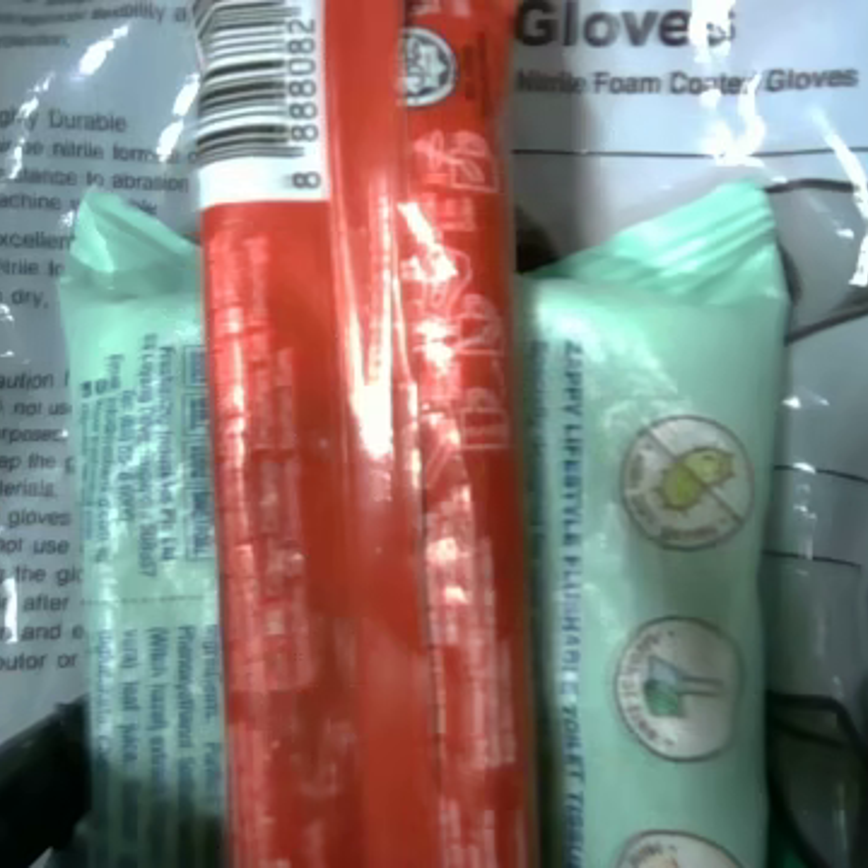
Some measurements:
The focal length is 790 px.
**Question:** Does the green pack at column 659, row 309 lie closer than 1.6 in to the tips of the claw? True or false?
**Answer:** false

